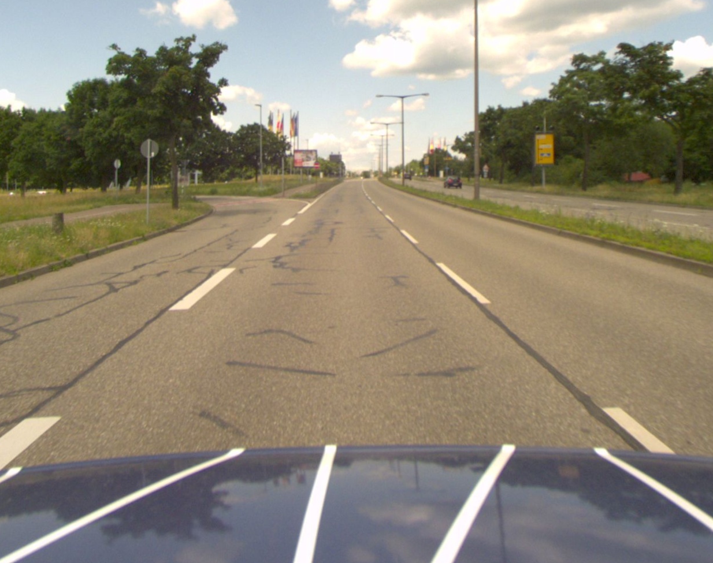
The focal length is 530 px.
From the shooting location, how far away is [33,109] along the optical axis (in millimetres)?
64953

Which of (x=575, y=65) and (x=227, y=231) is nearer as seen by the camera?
(x=227, y=231)

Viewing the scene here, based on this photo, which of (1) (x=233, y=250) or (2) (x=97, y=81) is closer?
(1) (x=233, y=250)

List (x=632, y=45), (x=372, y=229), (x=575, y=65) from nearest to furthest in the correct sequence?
(x=372, y=229), (x=632, y=45), (x=575, y=65)

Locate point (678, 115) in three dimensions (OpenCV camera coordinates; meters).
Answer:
(18.81, -9.79, 30.58)

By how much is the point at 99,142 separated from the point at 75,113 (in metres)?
12.3

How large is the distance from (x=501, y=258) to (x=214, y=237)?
29.3 ft

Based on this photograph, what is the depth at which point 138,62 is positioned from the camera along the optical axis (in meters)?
20.7

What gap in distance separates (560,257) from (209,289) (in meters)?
6.76

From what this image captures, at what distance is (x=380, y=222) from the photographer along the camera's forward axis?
1928 cm

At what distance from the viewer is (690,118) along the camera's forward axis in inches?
1091

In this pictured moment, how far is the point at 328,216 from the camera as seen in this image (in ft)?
73.0

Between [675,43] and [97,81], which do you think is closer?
[675,43]

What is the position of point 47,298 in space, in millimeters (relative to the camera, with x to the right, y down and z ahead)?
(-4765, 236, 8046)

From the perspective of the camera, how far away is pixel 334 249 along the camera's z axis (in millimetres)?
12357

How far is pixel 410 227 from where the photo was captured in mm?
16988

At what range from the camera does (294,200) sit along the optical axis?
3607 centimetres

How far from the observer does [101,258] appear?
11.8 meters

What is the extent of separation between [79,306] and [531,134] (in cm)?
5079

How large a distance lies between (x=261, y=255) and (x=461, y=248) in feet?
14.8

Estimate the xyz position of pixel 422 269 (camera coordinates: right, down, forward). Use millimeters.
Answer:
(1150, -254, 9630)

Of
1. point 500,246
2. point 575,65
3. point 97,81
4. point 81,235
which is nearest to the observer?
point 500,246

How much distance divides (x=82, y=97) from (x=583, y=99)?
147 ft
